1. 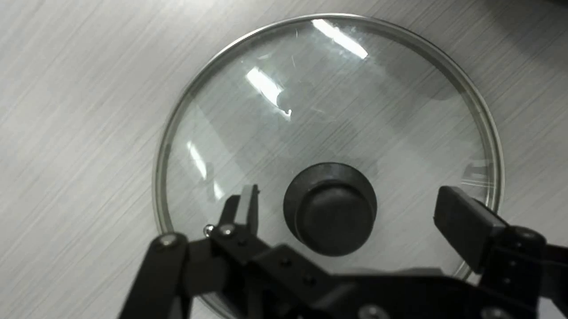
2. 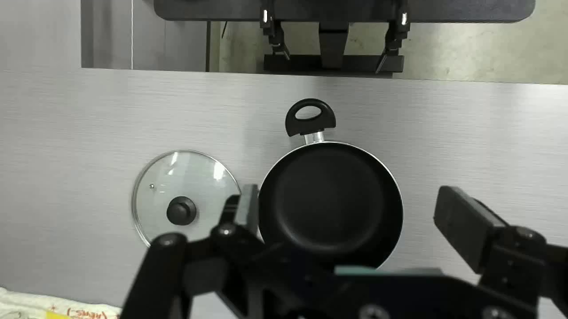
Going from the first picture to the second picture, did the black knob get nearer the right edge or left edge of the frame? left edge
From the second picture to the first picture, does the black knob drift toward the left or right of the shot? right
